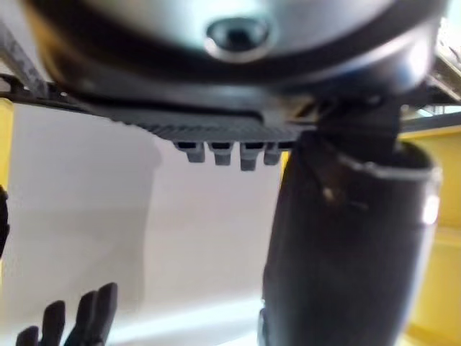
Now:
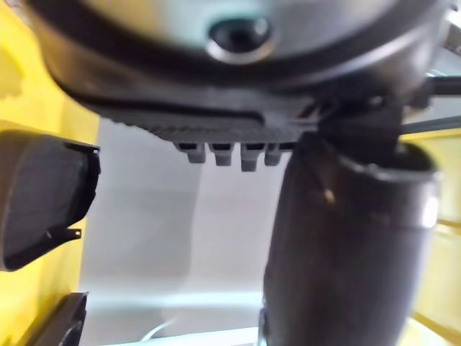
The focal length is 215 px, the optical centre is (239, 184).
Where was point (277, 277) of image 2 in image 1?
on the gripper
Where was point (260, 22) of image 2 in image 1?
moved
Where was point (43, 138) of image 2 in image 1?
out of view
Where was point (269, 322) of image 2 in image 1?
on the gripper
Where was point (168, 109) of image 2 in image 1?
on the gripper
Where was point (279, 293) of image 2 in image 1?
on the gripper
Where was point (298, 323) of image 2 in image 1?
on the gripper
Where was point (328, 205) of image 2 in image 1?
on the gripper
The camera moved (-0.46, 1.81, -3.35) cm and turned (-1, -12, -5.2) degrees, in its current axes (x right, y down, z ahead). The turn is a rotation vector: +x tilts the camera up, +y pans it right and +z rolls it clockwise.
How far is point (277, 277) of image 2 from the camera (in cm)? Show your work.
Match in image 1: it moves with the camera, so can't triangulate
Depth ≈ 6.1 cm
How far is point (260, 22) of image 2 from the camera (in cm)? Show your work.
Match in image 1: it moved, so can't triangulate
Depth ≈ 4.0 cm
